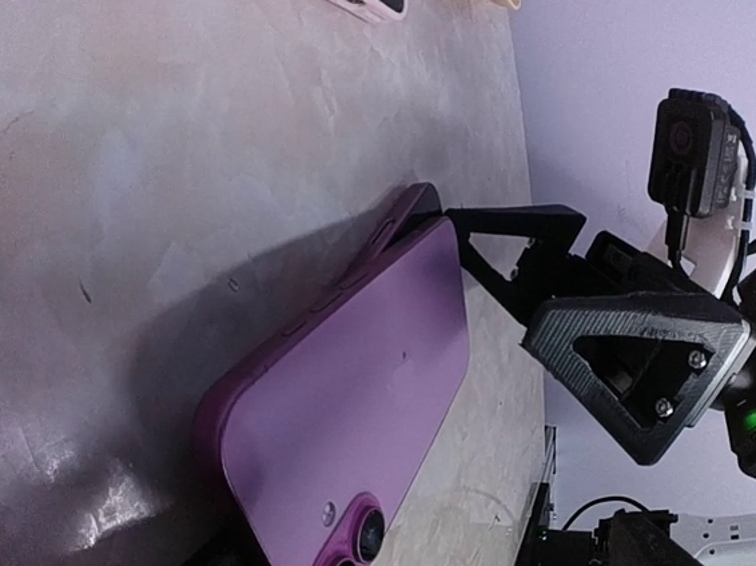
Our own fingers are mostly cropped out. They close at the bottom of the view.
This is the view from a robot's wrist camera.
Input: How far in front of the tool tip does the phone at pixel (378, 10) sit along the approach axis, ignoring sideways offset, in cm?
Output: About 11.3 cm along the axis.
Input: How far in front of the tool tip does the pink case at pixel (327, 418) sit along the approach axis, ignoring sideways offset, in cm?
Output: About 2.0 cm along the axis.
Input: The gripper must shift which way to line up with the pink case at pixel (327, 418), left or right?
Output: Should be left.
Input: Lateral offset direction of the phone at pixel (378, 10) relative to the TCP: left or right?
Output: My answer: left.
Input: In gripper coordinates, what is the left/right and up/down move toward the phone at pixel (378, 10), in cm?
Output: It's 1.8 cm to the left and 12.0 cm up.
